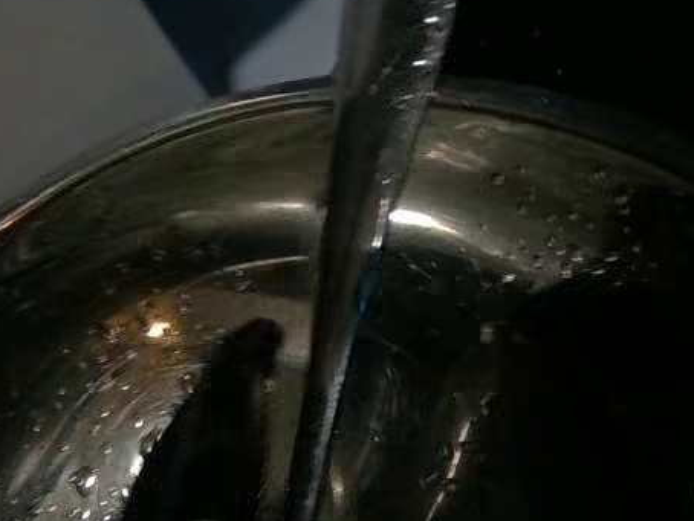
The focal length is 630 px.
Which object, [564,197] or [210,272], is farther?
[210,272]

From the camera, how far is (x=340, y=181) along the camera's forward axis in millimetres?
94

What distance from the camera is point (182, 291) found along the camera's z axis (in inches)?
5.64

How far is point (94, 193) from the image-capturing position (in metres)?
0.130

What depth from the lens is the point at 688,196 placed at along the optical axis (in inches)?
4.12

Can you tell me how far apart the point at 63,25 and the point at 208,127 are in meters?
0.044

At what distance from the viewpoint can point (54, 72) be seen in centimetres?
14.4

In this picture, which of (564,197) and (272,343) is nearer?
(272,343)

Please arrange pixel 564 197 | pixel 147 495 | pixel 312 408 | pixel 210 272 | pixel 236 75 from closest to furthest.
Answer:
1. pixel 147 495
2. pixel 312 408
3. pixel 564 197
4. pixel 210 272
5. pixel 236 75

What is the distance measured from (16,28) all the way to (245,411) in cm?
10.4

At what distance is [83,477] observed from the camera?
0.134 m

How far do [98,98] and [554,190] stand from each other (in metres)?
0.110

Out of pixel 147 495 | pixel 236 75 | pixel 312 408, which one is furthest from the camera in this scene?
pixel 236 75

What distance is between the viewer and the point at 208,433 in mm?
77

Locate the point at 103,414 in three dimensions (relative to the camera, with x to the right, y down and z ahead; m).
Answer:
(-0.055, 0.035, 0.139)

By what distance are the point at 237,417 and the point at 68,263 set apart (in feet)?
0.243

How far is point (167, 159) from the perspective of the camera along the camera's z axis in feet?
0.422

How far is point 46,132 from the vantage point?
0.511ft

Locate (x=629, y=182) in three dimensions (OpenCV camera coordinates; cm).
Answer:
(5.0, -1.4, 11.1)

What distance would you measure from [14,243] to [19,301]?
1.3 cm

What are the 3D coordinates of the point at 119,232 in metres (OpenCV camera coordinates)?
(-0.050, -0.006, 0.135)

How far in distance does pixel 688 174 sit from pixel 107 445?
12.7 centimetres

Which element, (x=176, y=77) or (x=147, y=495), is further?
(x=176, y=77)
